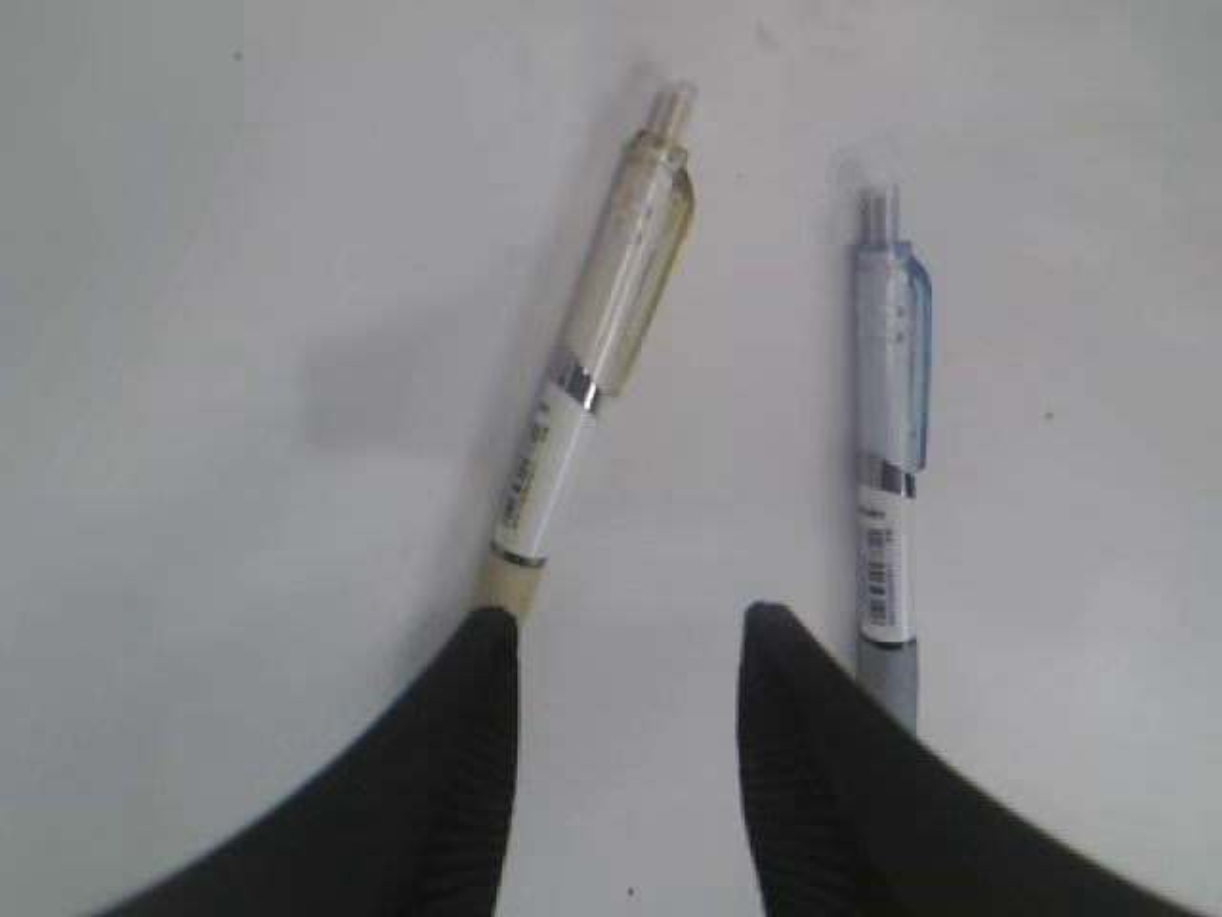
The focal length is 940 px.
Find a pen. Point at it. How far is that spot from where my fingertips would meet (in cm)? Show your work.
Where the fingertips would meet: pixel (628, 674), depth ≈ 12.0 cm
Pen: pixel (892, 291), depth ≈ 18.5 cm
Ahead = object depth - fingertip depth = 18.5 - 12.0 = 6.5 cm
Right of the fingertips ≈ 5.3 cm
Down from the fingertips ≈ -5.8 cm
Straight-line distance = √(ahead² + right² + down²) = √(6.5² + 5.3² + (-5.8)²) = 10.2 cm
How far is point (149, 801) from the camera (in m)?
0.19
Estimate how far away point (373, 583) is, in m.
0.19
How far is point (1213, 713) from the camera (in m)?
0.23
